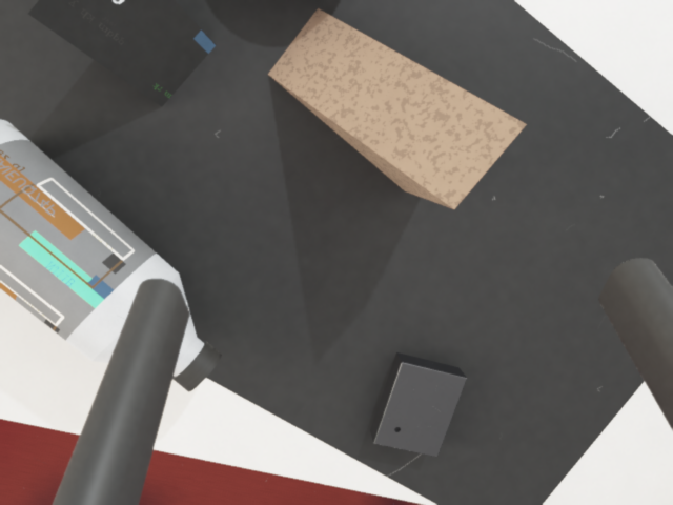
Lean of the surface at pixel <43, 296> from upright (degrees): 77
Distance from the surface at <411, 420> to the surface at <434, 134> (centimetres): 21
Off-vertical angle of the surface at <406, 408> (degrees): 90
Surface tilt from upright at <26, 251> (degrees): 82
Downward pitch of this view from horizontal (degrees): 77
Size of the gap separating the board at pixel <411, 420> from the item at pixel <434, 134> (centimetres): 12
